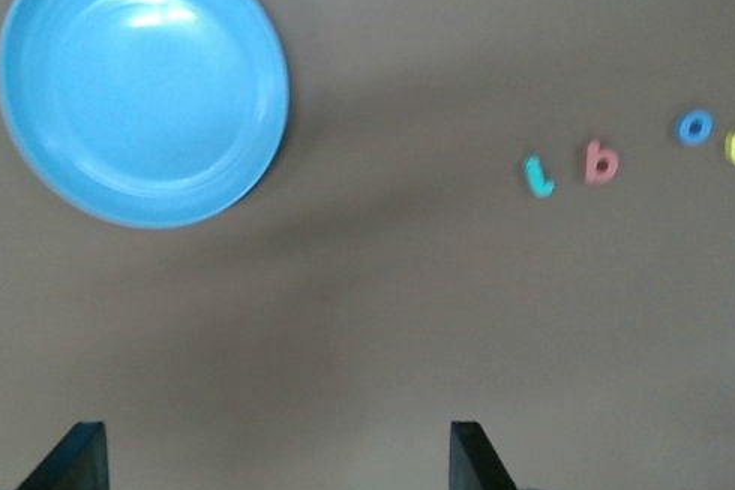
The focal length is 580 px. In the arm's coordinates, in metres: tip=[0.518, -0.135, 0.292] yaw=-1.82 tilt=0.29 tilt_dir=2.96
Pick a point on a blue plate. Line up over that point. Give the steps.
Blue plate: pixel (140, 62)
Spot straight below the gripper: (294, 153)
Error right in the picture ≈ -0.106 m
Error up in the picture ≈ 0.070 m
Picture right, in the arm's axes = (cos(yaw), sin(yaw)) = (cos(-1.82), sin(-1.82)) = (-0.247, -0.969)
Picture up, in the arm's axes = (-sin(yaw), cos(yaw)) = (0.969, -0.247)
Move = error right × picture right + error up × picture up = -0.106 × (-0.247, -0.969) + 0.070 × (0.969, -0.247) = (0.094, 0.085) m
Goal = tip + move = (0.518, -0.135) + (0.094, 0.085) = (0.612, -0.050) m
Distance to move = √(0.094² + 0.085²) = 0.127 m
Already lined up (within 0.02 m)? 0.127 ≥ 0.02, so no
